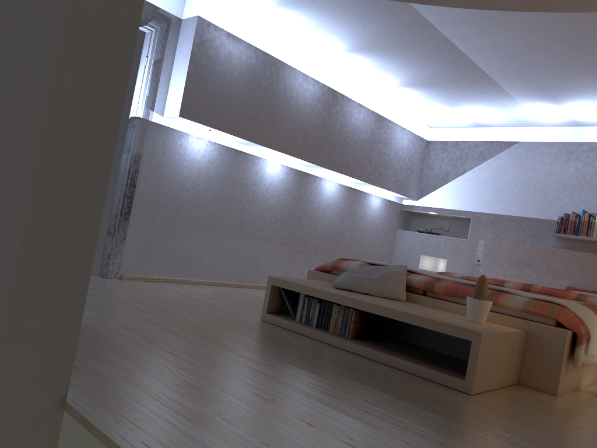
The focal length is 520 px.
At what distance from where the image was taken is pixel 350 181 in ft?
20.4

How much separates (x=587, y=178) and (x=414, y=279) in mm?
3243

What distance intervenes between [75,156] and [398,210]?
5961 mm

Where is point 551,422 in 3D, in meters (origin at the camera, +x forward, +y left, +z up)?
(2.27, -1.11, -0.87)

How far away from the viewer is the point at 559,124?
5.82m

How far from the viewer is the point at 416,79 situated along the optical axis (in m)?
5.23

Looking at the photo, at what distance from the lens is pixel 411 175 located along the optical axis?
6.81 metres

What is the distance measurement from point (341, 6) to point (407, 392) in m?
2.90

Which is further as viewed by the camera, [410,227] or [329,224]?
[410,227]

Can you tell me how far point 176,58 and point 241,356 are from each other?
2.82 meters

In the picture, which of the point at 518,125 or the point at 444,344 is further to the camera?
the point at 518,125

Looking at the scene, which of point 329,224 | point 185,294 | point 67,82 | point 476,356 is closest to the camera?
point 67,82

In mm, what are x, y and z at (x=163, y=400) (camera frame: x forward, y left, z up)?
(1669, 436, -569)

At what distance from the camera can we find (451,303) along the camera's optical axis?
130 inches

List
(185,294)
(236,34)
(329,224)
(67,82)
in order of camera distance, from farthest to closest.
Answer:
(329,224) > (236,34) > (185,294) > (67,82)

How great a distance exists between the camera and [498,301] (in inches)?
125

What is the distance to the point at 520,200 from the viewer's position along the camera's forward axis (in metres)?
6.08

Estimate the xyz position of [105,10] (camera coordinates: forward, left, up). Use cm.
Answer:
(149, 55, 61)

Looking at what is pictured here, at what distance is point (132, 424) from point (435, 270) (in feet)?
16.7

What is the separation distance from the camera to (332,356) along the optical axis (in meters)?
2.79

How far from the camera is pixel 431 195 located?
686 cm

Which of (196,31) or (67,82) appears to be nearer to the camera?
(67,82)

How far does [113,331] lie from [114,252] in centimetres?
178
